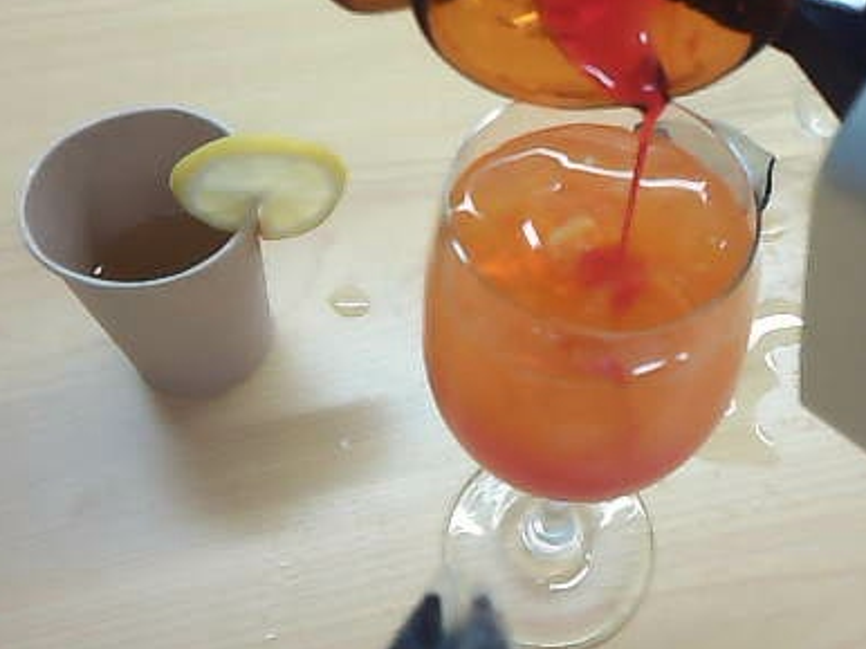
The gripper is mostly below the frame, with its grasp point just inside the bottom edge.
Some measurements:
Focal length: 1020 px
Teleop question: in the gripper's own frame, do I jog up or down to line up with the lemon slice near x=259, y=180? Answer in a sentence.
To aim directly at the lemon slice near x=259, y=180, the end effector must shift, in its own frame, down.
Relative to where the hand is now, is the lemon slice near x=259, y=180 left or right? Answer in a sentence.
Relative to the end effector, the lemon slice near x=259, y=180 falls on the left.
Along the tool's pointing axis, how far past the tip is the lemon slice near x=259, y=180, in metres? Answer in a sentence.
Projected onto the approach axis, the distance from the fingertips to the lemon slice near x=259, y=180 comes to 0.226 m.
